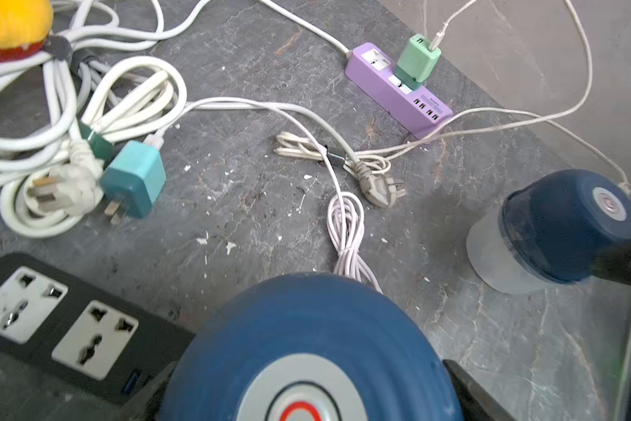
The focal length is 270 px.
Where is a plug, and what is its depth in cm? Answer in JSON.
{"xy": [417, 60], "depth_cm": 33.6}
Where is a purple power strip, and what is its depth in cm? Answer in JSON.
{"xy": [420, 111], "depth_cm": 34.6}
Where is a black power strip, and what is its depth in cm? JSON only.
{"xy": [158, 342], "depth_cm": 17.2}
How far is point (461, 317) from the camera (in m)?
0.267
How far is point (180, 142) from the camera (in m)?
0.274
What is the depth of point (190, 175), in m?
0.261
